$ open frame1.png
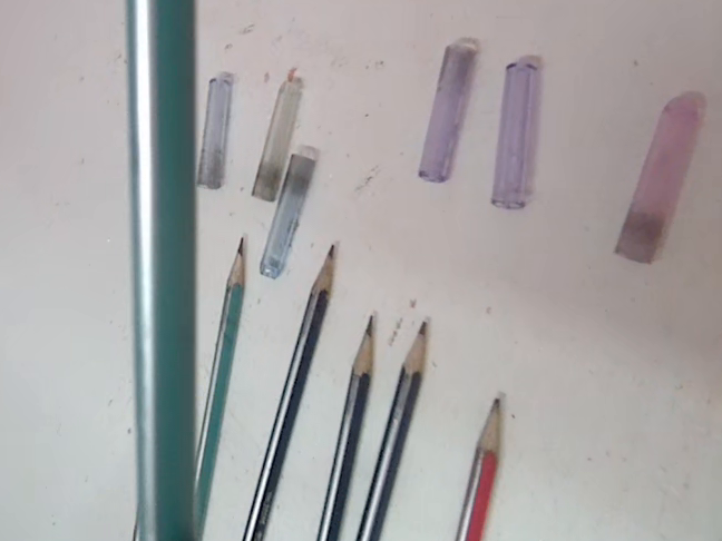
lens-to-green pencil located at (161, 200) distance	3.1 in
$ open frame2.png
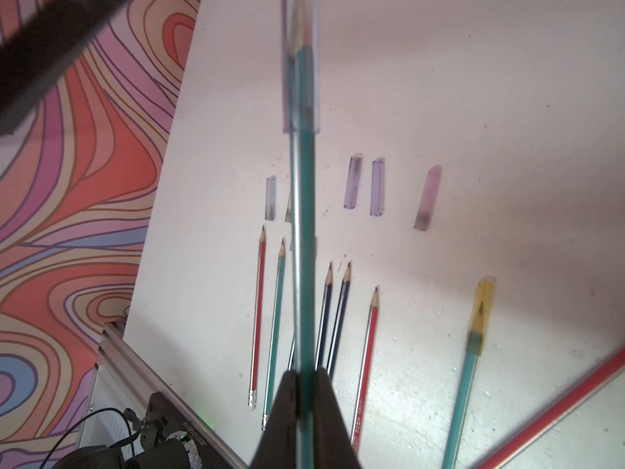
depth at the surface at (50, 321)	17.0 in
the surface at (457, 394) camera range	7.5 in
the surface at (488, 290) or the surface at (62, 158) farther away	The surface at (62, 158)
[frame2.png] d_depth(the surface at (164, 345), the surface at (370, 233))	5.4 in
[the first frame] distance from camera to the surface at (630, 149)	10.7 in
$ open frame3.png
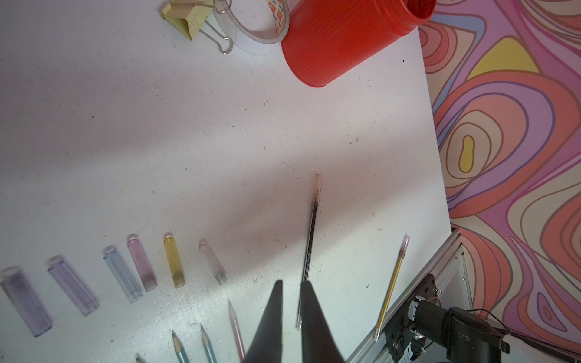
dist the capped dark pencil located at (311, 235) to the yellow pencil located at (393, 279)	9.4 in
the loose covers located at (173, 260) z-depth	8.1 in
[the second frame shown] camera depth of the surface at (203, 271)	14.3 in
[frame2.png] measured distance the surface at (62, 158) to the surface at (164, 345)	12.7 in
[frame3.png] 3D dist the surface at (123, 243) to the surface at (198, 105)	5.8 in
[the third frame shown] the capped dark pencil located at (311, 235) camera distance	11.8 in
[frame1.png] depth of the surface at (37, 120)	15.5 in
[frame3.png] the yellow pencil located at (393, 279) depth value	16.2 in
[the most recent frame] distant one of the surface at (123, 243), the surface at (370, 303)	The surface at (370, 303)
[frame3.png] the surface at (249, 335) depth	9.7 in
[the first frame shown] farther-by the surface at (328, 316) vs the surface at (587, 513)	1.7 in
